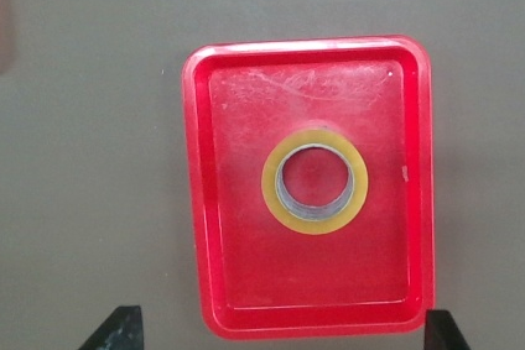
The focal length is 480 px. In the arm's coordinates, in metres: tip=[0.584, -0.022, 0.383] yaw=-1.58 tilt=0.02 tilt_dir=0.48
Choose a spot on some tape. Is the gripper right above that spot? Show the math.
Tape: at (315, 182)
Where the gripper would land: (311, 166)
Error right in the picture: about 0.004 m
Error up in the picture: about -0.019 m
Picture right, in the arm's axes = (cos(yaw), sin(yaw)) = (cos(-1.58), sin(-1.58)) = (-0.009, -1.000)
Picture up, in the arm's axes = (-sin(yaw), cos(yaw)) = (1.000, -0.009)
Move = error right * picture right + error up * picture up = 0.004 * (-0.009, -1.000) + (-0.019) * (1.000, -0.009) = (-0.019, -0.004) m
Target = tip + move = (0.584, -0.022) + (-0.019, -0.004) = (0.565, -0.026) m
Distance to move = sqrt((-0.019)^2 + (-0.004)^2) = 0.019 m
Lined up (within 0.02 m)? 0.019 < 0.02, so yes
